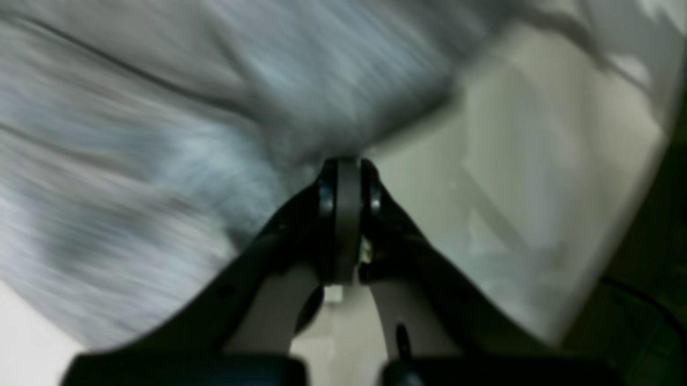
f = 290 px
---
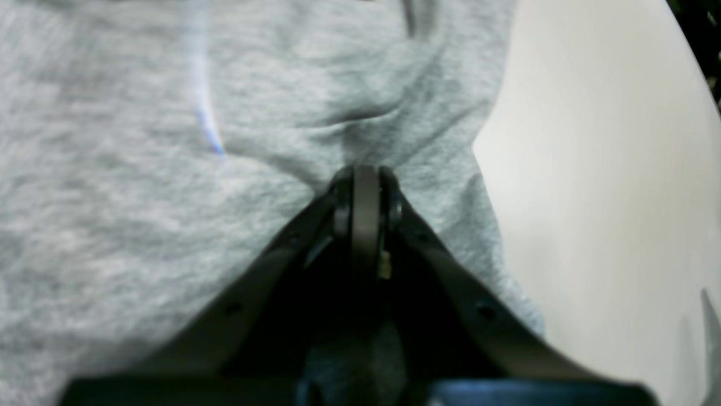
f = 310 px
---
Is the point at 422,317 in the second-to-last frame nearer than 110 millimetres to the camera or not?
Yes.

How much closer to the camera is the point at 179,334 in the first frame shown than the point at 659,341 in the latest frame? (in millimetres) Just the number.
97

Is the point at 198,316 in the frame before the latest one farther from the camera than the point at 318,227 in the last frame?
No.

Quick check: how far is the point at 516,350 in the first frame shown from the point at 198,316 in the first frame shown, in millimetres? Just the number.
57

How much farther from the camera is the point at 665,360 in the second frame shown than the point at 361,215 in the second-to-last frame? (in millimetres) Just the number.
50

